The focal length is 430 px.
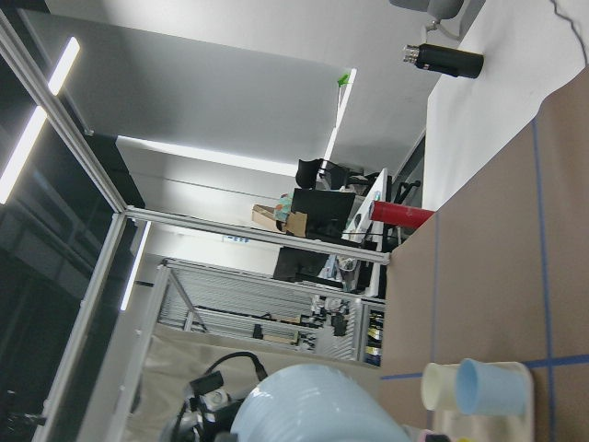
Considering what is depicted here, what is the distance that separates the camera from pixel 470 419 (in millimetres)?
743

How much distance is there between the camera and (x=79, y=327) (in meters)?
1.24

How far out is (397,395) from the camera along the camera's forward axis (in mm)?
1138

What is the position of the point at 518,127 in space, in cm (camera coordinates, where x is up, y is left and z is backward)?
(21.0, -50.8, -96.9)

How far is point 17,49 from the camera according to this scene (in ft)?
2.38

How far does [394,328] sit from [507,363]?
629mm

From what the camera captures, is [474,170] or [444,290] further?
[474,170]

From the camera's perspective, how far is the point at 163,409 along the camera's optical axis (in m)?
1.73

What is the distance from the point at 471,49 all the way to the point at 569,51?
0.55m

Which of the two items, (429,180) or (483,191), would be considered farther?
(429,180)

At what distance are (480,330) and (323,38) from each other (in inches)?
108.37

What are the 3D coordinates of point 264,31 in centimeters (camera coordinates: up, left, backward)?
(137.2, 22.6, -310.7)

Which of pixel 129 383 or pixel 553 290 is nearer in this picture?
pixel 553 290

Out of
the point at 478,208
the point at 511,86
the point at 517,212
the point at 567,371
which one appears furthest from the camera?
the point at 511,86

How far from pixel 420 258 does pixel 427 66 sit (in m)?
0.57

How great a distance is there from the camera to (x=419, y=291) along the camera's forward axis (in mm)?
1121

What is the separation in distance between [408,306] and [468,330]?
0.37 meters

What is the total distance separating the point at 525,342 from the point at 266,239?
905 mm

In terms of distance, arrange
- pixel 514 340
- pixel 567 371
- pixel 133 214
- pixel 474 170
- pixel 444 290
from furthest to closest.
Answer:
1. pixel 133 214
2. pixel 474 170
3. pixel 444 290
4. pixel 514 340
5. pixel 567 371

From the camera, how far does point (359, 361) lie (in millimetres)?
1872

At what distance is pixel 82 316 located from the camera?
4.100ft

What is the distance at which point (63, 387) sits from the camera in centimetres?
118.6

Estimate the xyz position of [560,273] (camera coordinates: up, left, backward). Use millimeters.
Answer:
(-75, -365, -587)
